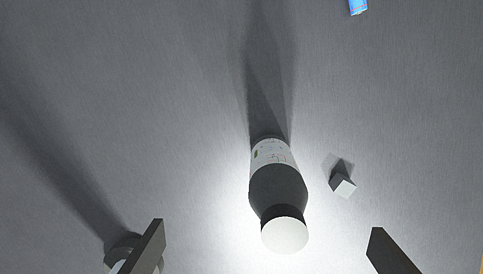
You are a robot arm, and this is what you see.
axial distance tip to the bottle: 0.035 metres.
jaw tips to the cube forward along the gripper's pointing direction: 0.129 metres.
point <39, 25> left-right offset from the gripper axis: Left: 0.247 metres.
the cube lateral position vs fingertips: Right: 0.103 metres.
in-hand camera vertical offset from the tool axis to the bottle: Up: 0.002 metres.
point <375, 92> vert. offset from the gripper's centerline, wrist cam: Up: 0.065 metres.
the bottle L-R distance from jaws: Right: 0.012 metres.
